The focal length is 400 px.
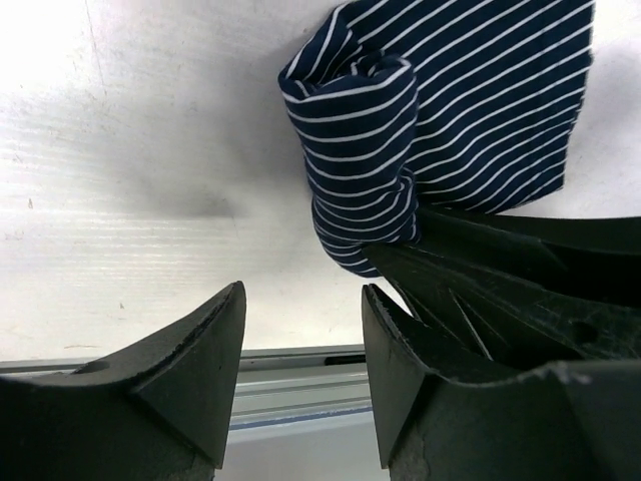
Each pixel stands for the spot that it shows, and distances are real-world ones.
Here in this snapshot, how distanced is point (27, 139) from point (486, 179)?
0.185 metres

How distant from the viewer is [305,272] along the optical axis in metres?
0.215

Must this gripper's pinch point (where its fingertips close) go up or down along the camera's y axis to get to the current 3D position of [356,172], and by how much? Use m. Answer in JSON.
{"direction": "up", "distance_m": 0.042}

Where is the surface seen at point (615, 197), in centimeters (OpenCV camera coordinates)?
(19.3, -3.1, 25.3)

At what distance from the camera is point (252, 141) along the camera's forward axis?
155mm

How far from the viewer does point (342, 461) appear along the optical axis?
1.476 feet

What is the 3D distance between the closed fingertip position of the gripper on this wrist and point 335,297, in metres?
0.090

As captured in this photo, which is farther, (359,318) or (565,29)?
(359,318)

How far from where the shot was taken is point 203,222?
0.174 meters

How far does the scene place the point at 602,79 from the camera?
0.184 meters

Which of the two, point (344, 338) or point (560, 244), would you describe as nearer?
point (560, 244)

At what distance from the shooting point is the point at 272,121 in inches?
5.97

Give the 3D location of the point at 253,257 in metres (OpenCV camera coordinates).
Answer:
(-0.032, 0.006, 0.196)

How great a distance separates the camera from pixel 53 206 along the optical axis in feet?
0.487

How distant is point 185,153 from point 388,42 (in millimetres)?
84

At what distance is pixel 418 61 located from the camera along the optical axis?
144 millimetres

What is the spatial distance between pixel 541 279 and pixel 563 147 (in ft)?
0.252

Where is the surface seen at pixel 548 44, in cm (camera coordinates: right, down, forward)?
(9.0, -7.8, 15.2)

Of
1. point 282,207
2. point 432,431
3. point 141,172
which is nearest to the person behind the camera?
point 432,431

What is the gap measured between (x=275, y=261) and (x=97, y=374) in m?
0.137

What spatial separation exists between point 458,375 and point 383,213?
0.096 meters

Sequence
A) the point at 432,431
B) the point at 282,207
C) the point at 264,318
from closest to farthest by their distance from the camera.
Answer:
the point at 432,431 → the point at 282,207 → the point at 264,318

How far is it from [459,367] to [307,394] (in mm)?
264

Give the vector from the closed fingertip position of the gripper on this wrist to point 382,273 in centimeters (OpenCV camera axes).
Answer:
(3.3, -0.5, 2.5)

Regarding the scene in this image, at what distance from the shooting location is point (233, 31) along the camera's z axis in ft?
0.417

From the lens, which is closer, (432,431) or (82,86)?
(432,431)

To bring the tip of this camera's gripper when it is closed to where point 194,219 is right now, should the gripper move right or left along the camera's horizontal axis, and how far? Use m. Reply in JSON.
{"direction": "left", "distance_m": 0.049}
